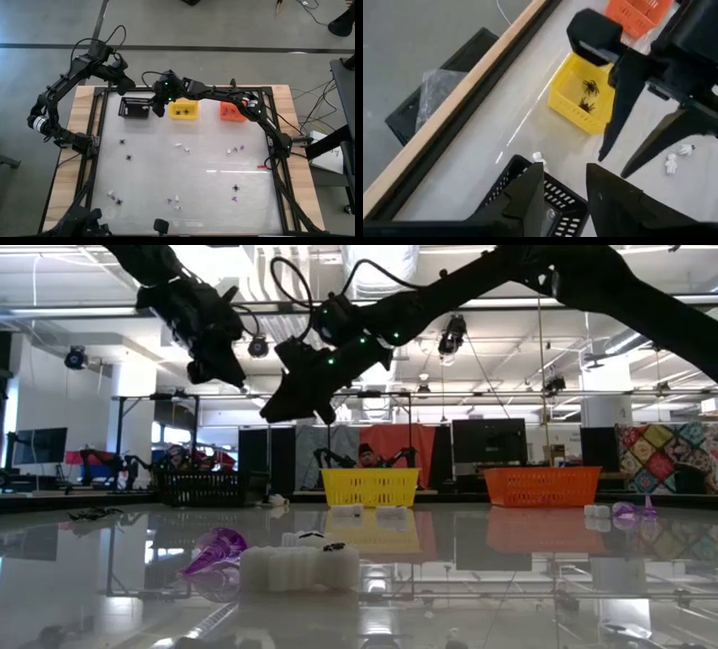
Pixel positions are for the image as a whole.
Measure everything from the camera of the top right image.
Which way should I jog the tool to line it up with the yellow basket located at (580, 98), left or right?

Right

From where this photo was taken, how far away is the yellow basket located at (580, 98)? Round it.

Around 39 centimetres

